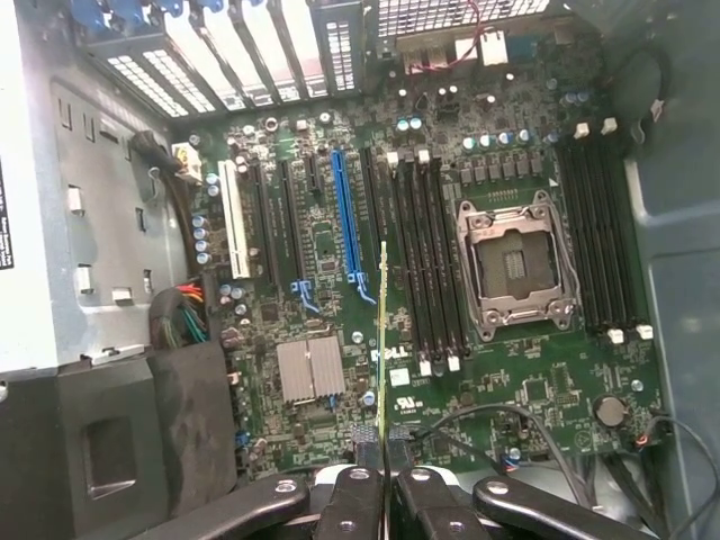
Quick one: depth of the open processor socket @ <518, 264>?
Answer: 32.2 cm
The point at <186, 181>: how much farther than the point at <284, 484>?
Answer: 23.8 cm
depth check: the point at <279, 33> vs the point at <368, 323>, which is farther
Answer: The point at <368, 323>
How far does the point at <587, 322> lie from the point of view of this shot?
Answer: 31.6 cm
